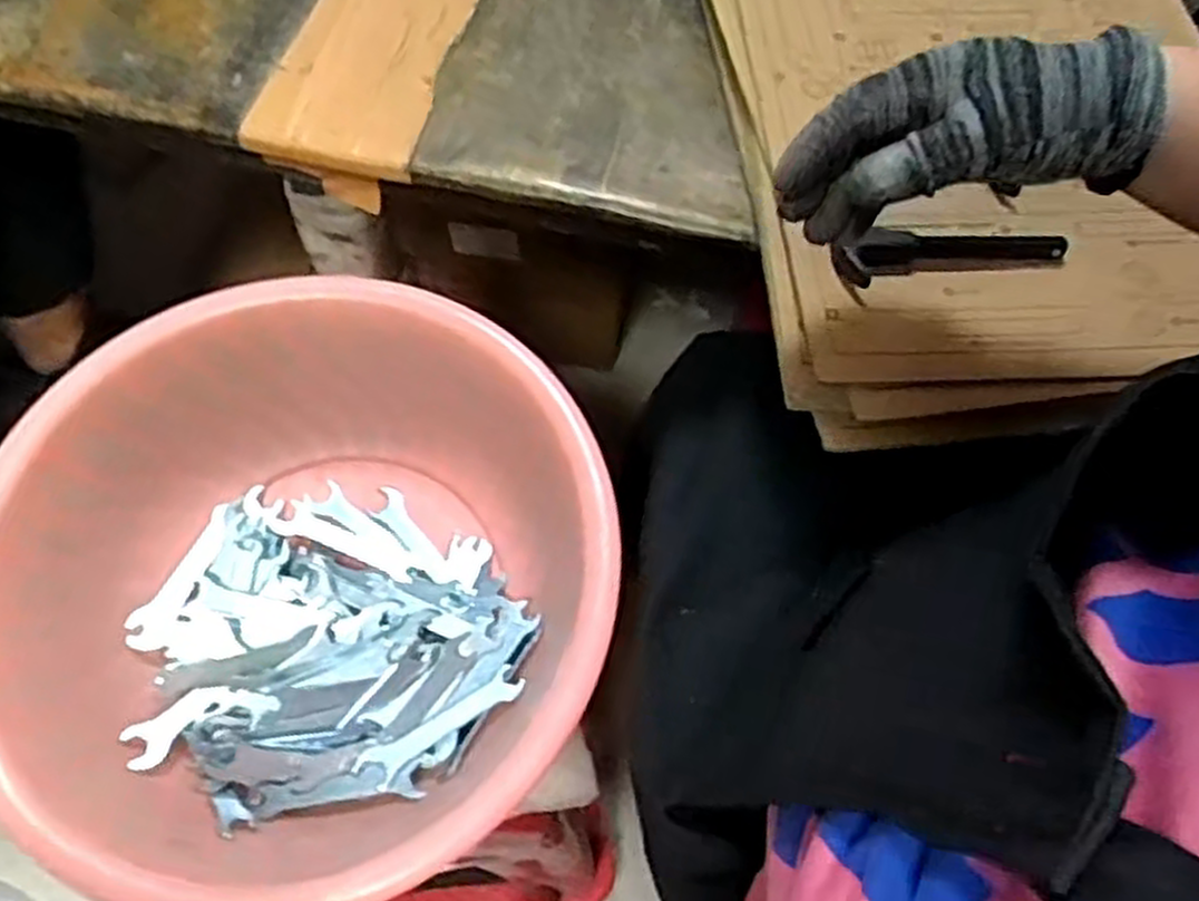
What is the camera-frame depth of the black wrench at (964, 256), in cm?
48.8
